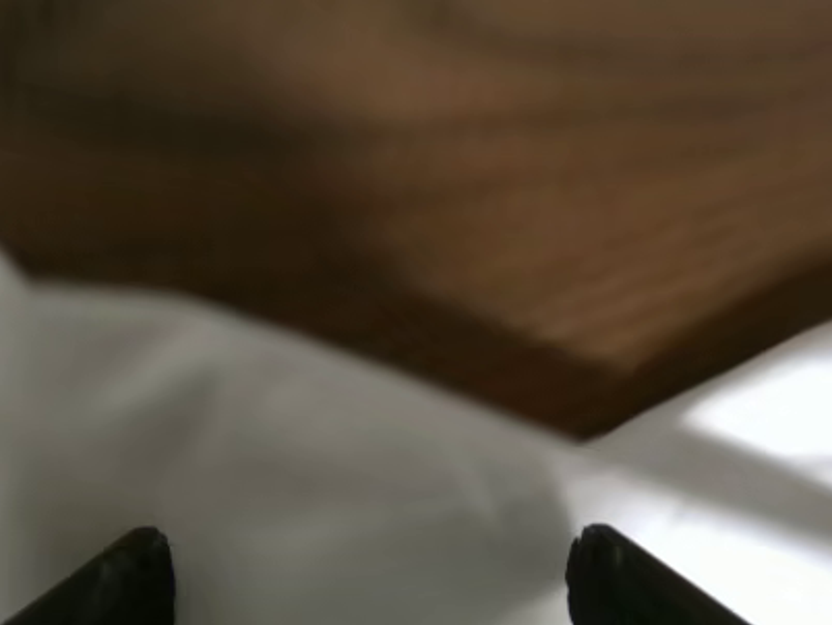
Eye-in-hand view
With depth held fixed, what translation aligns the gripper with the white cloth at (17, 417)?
Left: 0.064 metres and up: 0.003 metres

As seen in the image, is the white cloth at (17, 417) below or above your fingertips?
Above

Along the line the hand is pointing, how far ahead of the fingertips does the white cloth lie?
0.031 metres

